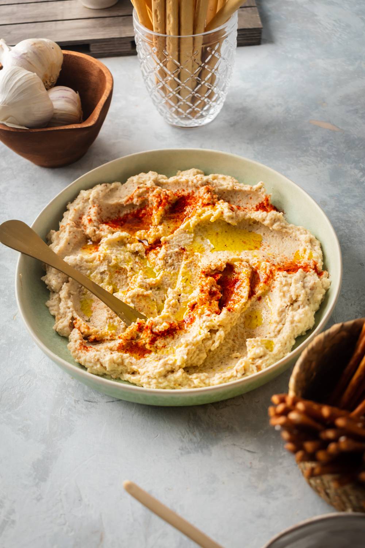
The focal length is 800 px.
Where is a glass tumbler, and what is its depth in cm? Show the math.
Pixel: (187, 71)
Endpoints: (134, 10), (208, 121)
Apparent size = √((208 - 134)² + (121 - 10)²) = 133 px
Real size ≈ 11.8 cm
Distance from the camera = focal length · real size / apparent size = 800 · 11.8 / 133 = 71.0 cm
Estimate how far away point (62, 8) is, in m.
0.866
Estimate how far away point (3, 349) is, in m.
0.603
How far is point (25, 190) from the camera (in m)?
0.715
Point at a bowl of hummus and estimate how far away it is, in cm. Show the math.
Pixel: (183, 276)
Endpoints: (18, 296), (340, 258)
Apparent size = √((340 - 18)² + (296 - 258)²) = 324 px
Real size ≈ 24.2 cm
Distance from the camera = focal length · real size / apparent size = 800 · 24.2 / 324 = 59.8 cm
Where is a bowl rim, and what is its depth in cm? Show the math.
Pixel: (181, 392)
Endpoints: (30, 333), (341, 262)
Apparent size = √((341 - 30)² + (333 - 262)²) = 319 px
Real size ≈ 20.9 cm
Distance from the camera = focal length · real size / apparent size = 800 · 20.9 / 319 = 52.4 cm
